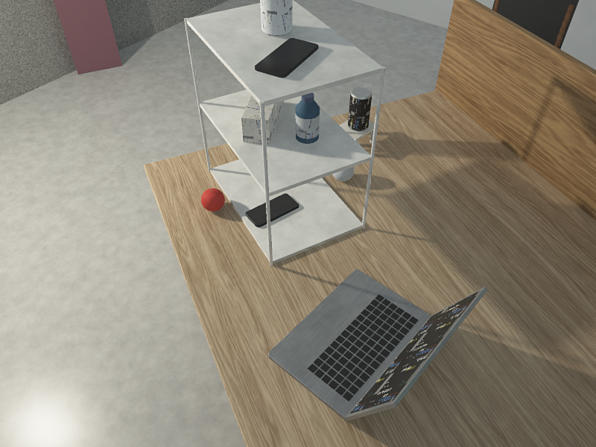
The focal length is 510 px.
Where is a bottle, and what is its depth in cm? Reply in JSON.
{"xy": [307, 119], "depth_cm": 122.6}
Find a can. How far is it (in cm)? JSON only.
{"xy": [359, 109], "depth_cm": 156.2}
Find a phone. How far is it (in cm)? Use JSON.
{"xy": [276, 209], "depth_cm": 143.5}
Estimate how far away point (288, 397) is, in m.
1.063
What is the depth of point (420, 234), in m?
1.394
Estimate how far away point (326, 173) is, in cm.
119.9
